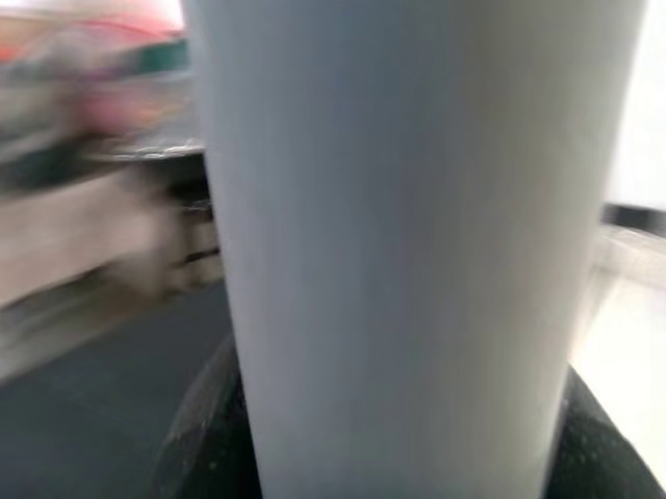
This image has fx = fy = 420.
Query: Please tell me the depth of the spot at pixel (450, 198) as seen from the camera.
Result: 4.8 centimetres
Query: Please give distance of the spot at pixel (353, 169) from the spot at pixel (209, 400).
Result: 4.2 centimetres
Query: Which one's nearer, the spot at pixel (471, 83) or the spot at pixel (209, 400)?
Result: the spot at pixel (471, 83)
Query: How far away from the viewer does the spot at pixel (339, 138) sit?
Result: 4.7 centimetres
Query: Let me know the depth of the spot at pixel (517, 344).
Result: 5.7 centimetres
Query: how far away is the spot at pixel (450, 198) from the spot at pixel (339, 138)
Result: 1.4 centimetres
